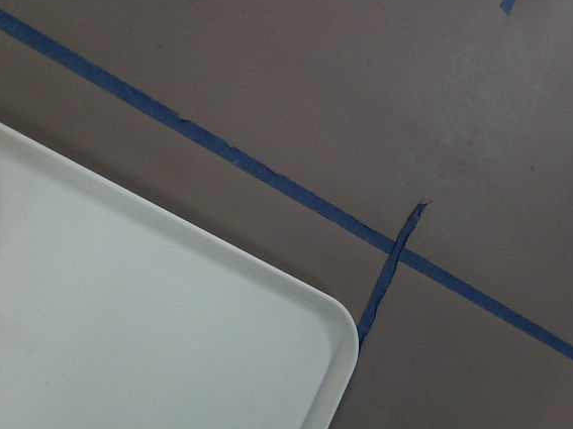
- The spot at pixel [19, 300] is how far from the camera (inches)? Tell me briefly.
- About 9.7 in.
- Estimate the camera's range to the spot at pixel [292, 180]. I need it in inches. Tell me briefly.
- Depth: 11.7 in.
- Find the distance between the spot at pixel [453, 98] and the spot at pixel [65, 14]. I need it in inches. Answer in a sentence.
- My estimate is 10.1 in.
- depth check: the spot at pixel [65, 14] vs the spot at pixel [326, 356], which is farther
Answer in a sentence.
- The spot at pixel [326, 356] lies farther out.
